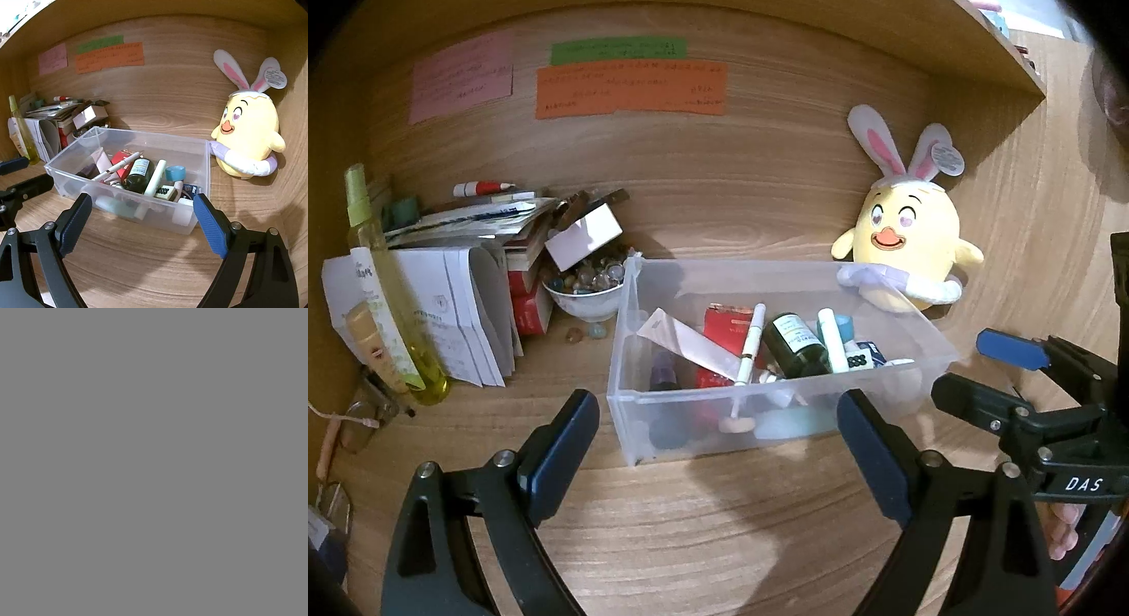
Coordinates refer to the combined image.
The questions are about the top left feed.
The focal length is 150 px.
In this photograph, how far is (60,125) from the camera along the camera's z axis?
1.068 ft

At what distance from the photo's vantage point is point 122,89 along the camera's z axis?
0.357m

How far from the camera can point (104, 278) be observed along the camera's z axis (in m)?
0.128

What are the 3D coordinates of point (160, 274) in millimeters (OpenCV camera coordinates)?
(12, 149, 138)

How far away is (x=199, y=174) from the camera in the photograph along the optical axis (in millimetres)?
287

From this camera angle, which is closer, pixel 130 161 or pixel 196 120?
pixel 130 161

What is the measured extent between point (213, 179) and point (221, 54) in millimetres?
273

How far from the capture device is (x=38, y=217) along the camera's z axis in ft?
0.627

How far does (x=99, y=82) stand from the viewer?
354mm

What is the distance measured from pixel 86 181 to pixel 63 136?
0.244 metres

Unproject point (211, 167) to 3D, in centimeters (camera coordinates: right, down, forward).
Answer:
(13.1, 3.0, 31.3)

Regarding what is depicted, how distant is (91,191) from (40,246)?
0.489ft

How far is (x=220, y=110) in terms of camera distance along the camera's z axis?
0.337m

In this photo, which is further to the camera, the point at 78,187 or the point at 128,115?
the point at 128,115

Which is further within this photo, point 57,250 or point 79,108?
point 79,108

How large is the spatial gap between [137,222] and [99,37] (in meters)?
0.436

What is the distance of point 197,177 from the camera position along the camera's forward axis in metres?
0.288
